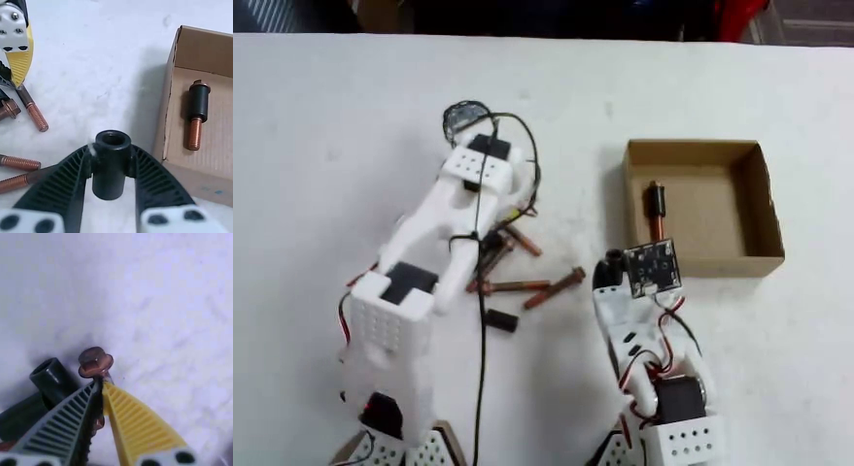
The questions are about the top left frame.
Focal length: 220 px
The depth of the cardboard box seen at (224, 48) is 215 millimeters.
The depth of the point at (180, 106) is 224 millimeters.
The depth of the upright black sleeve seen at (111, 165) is 118 millimeters.
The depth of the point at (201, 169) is 188 millimeters.
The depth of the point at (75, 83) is 238 millimeters.
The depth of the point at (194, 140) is 195 millimeters.
